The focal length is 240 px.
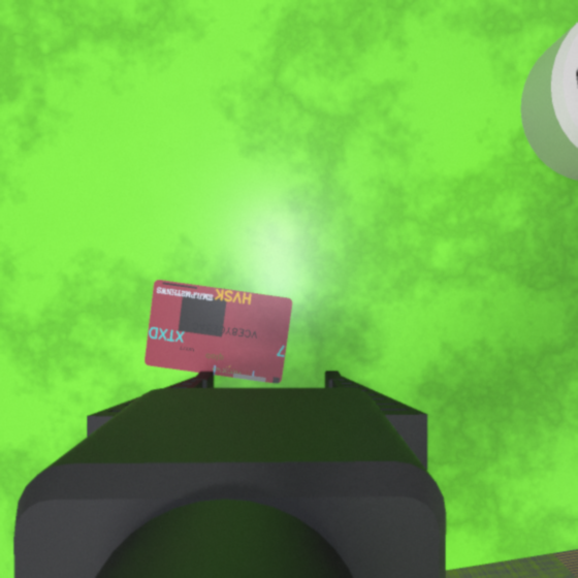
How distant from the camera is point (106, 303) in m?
0.150

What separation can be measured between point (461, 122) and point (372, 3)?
88mm

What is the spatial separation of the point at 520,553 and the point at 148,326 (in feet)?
0.910

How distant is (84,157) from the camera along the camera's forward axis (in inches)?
5.81

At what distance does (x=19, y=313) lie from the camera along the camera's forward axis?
151 millimetres

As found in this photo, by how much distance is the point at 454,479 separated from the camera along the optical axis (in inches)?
6.08

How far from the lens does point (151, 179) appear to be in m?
0.148

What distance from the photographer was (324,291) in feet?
0.493

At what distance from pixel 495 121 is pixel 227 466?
21.7 centimetres

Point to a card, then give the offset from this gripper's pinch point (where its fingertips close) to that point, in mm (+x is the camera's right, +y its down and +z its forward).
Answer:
(218, 331), offset (-32, -30, -1)

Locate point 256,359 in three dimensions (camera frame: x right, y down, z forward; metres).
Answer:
(-0.020, 0.044, 0.151)

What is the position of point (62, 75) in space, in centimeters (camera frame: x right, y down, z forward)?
(-13.6, -12.8, 14.6)

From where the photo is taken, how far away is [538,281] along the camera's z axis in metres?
0.150

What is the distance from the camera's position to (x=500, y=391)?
15.3 centimetres
